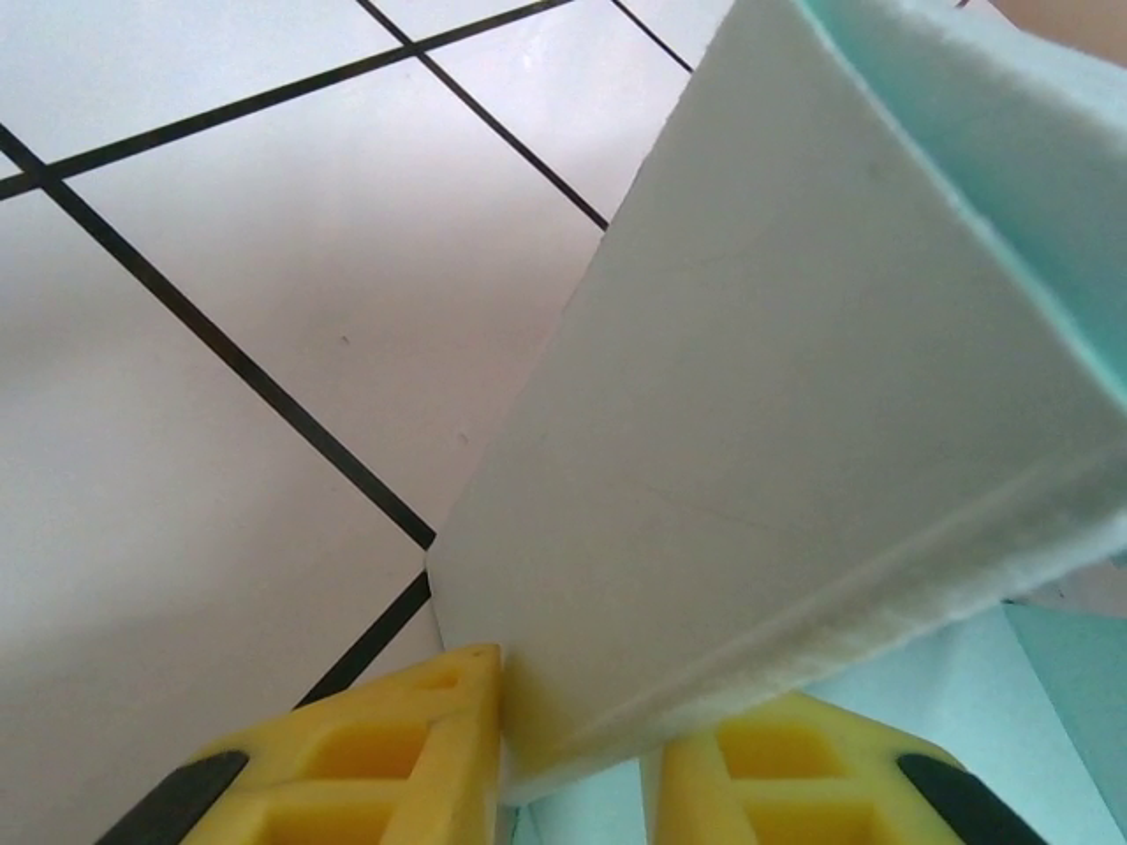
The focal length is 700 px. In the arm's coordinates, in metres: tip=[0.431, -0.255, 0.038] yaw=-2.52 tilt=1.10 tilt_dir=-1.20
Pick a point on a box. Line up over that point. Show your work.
Box: pixel (793, 388)
Going straight down, the gripper lands at: (501, 715)
Error right in the image ~ -0.009 m, ignoring height (the point only appears right of the landing spot because of the viewpoint)
Error up in the image ~ 0.008 m
Image right, in the arm's axes = (cos(yaw), sin(yaw)) = (cos(-2.52), sin(-2.52)) = (-0.813, -0.582)
Image up, in the arm's axes = (-sin(yaw), cos(yaw)) = (0.582, -0.813)
Move = error right * image right + error up * image up = -0.009 * (-0.813, -0.582) + 0.008 * (0.582, -0.813) = (0.012, -0.001) m
Goal = tip + move = (0.431, -0.255) + (0.012, -0.001) = (0.443, -0.256) m
Distance to move = sqrt(0.012**2 + (-0.001)**2) = 0.012 m
Lined up before the move (within 0.02 m)? 0.012 < 0.02, so yes
